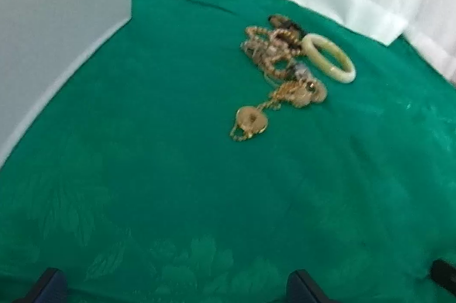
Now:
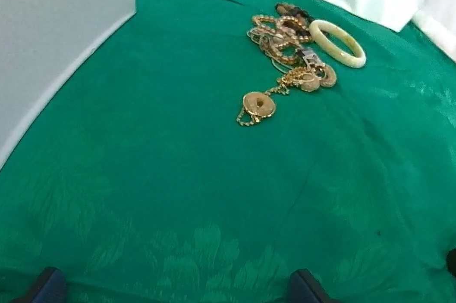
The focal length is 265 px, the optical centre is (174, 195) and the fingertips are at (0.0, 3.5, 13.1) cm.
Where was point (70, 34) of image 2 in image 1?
[68, 39]
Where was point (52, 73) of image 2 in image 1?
[50, 77]
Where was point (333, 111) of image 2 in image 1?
[322, 128]
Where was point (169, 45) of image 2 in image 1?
[165, 55]
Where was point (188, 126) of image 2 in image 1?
[184, 138]
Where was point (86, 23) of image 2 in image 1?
[84, 27]
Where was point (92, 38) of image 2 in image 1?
[89, 42]
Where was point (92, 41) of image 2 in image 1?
[89, 45]
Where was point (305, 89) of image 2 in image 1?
[296, 105]
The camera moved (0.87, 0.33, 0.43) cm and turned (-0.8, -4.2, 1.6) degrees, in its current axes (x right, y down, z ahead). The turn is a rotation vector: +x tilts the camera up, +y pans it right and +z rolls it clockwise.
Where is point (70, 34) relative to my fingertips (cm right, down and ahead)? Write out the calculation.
In image 1: (68, 39)
Lens distortion: noticeable, but triangulation still works here
Without the rotation = (68, 39) rotated by (0.8, 4.2, -1.6) degrees = (85, 41)
Parallax in x = 85 - 70 = 15 px
Pixels from centre = 85 - 174 = -89 px
Depth = (focal length * move right - pixels from centre * move ahead) / parallax = (265 * 0.87 - (-89) * 0.43) / 15 = (230.55 - (-38.27)) / 15 = 268.82 / 15 = 17.9 cm
Right of the camera: about -8.6 cm
Down from the camera: about -13.4 cm
Offset = (right, down, depth) - fingertips = (-8.6, -13.4, 17.9) - (0.0, 3.5, 13.1) = (-8.6, -16.9, 4.8) cm
Between the fingers? no
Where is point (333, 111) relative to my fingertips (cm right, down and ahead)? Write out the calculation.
In image 1: (322, 128)
Lens distortion: too large to triangulate
Estimated depth: about 17.1 cm
Right of the camera: about 12.3 cm
Down from the camera: about -6.5 cm
Offset = (right, down, depth) - fingertips = (12.3, -6.5, 17.1) - (0.0, 3.5, 13.1) = (12.3, -10.0, 4.0) cm
Between the fingers? no
